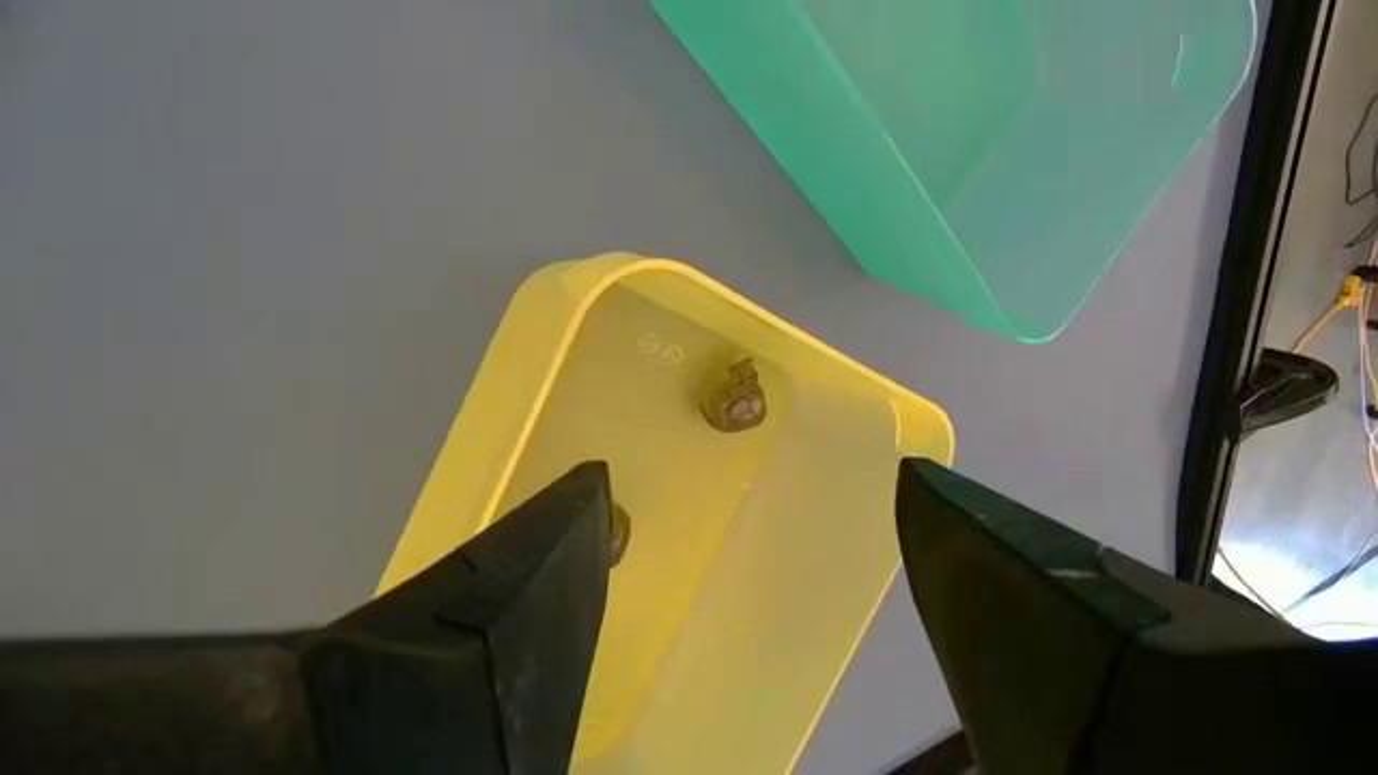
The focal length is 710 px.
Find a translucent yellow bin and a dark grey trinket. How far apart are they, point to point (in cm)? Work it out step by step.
Translucent yellow bin: at (647, 517), depth ≈ 23.8 cm
Dark grey trinket: at (735, 399), depth ≈ 22.4 cm
Offset in the image plane ≈ 5.0 cm
Depth offset = 23.8 − 22.4 = 1.4 cm
Straight-line distance = √(offset in the image plane² + depth offset²) = √(5.0² + 1.4²) = 5.2 cm
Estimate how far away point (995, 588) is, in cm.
7.8
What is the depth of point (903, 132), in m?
0.24
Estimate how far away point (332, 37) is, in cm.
16.0
